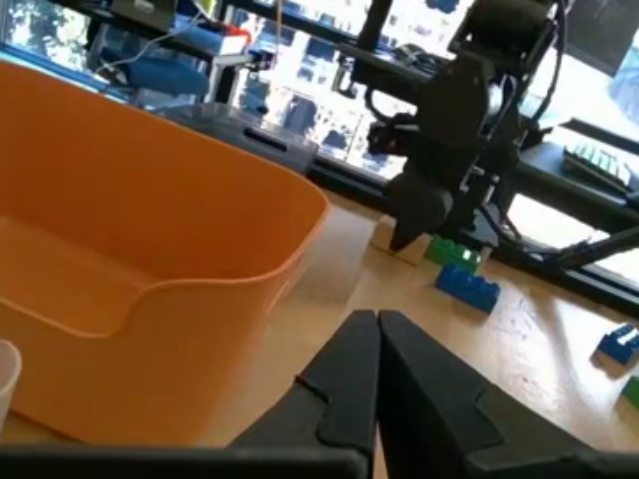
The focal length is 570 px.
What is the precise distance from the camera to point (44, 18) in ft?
11.92

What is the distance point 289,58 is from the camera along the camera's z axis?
3.50 meters

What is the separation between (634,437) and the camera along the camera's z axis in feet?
1.53

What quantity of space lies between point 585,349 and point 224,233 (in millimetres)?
411

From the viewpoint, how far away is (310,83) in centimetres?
350.4

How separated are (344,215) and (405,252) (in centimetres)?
9.5

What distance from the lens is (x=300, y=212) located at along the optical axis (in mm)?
381

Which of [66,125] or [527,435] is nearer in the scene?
[527,435]

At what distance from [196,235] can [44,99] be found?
142 millimetres

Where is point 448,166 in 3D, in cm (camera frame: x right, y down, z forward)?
(12.8, -7.3, 56.6)

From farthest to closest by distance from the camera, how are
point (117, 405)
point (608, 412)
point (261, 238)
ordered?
point (608, 412) > point (261, 238) > point (117, 405)

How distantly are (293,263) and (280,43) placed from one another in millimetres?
3447

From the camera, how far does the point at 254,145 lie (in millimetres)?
679

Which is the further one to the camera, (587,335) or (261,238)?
(587,335)

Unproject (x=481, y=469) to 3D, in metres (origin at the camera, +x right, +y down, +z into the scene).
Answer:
(0.015, 0.022, 0.054)

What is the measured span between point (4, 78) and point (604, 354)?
1.985ft

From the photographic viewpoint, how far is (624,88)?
3.31 meters

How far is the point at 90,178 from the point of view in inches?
16.31

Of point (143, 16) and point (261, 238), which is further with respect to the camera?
point (143, 16)

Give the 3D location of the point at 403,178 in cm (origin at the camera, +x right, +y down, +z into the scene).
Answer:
(8.5, -6.1, 57.0)

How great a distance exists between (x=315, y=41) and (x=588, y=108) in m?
1.69

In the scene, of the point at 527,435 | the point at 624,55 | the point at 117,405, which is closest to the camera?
the point at 527,435

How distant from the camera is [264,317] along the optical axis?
0.28 meters
